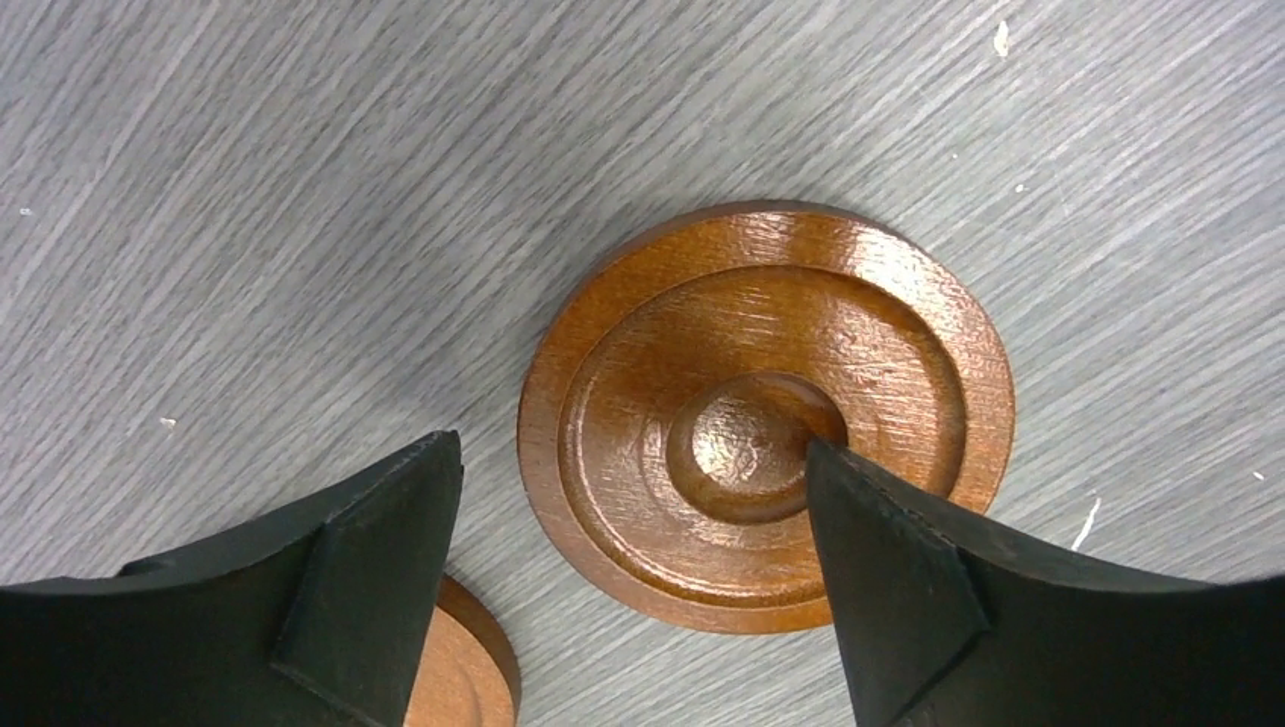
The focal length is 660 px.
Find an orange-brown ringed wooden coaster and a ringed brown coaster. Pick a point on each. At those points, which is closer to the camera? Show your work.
Orange-brown ringed wooden coaster: pixel (465, 695), depth ~ 18.6 cm
Ringed brown coaster: pixel (773, 329), depth ~ 13.7 cm
Comparison: 13.7 < 18.6
Answer: ringed brown coaster
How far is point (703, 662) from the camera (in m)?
0.190
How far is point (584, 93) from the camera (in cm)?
12.6
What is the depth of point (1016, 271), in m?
0.138
